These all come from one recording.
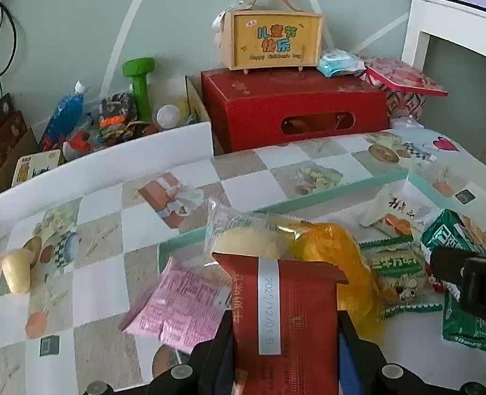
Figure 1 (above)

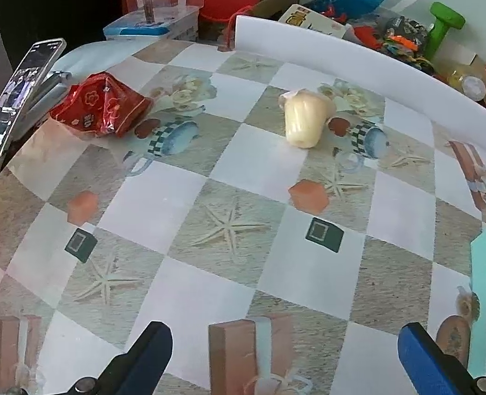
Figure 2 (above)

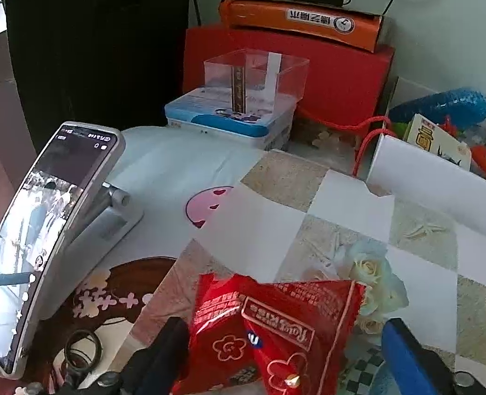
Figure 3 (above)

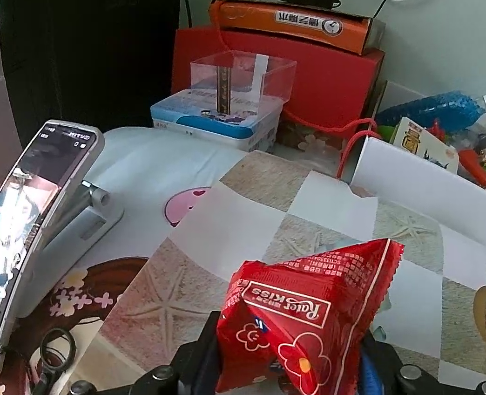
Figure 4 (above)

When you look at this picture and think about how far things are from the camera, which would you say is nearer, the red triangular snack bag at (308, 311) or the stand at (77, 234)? the red triangular snack bag
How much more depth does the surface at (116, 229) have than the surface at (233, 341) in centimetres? 9.9 cm
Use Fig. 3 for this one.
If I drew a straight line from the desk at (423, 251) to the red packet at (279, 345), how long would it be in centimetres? 15.0 cm
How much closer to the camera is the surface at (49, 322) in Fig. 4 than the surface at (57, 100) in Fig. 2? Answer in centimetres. 15.4 cm
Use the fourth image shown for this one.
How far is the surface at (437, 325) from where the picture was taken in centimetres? 13.5 cm
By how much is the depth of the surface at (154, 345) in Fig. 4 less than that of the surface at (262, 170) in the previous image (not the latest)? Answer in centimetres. 11.7 cm
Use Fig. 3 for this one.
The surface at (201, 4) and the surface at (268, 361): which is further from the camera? the surface at (201, 4)
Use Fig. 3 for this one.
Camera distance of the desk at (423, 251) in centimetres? 17.7 cm
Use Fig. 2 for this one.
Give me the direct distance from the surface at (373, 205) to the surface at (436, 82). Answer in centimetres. 21.5 cm
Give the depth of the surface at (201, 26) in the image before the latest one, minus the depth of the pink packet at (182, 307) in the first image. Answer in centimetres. 24.7 cm
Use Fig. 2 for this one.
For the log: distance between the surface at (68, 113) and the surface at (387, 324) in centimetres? 28.6 cm
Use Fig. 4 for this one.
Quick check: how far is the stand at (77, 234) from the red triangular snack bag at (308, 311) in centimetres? 16.8 cm
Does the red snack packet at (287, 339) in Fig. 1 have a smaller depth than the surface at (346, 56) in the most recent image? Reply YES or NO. YES
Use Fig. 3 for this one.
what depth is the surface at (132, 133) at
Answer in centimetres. 30.6 cm
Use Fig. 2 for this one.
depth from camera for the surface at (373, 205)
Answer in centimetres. 20.6 cm
